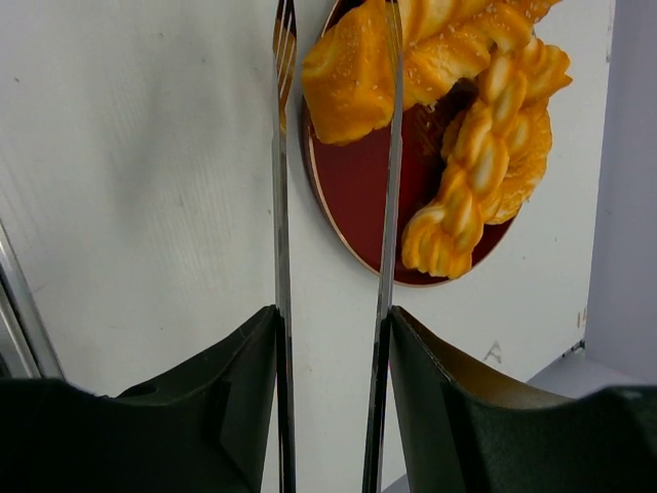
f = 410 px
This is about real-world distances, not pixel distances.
Distance from the spot at pixel (552, 122) to the spot at pixel (170, 273)? No need to be exact.
Answer:
48cm
Which has the larger depth value, the spot at pixel (577, 367) or the spot at pixel (117, 22)?
Answer:
the spot at pixel (577, 367)
Give me the direct distance from the spot at pixel (577, 367) to the spot at pixel (117, 22). No need to be exact.
Answer:
80cm
What's the distance between the spot at pixel (215, 402) and the spot at pixel (225, 164)? No need to be exact.
Answer:
24cm
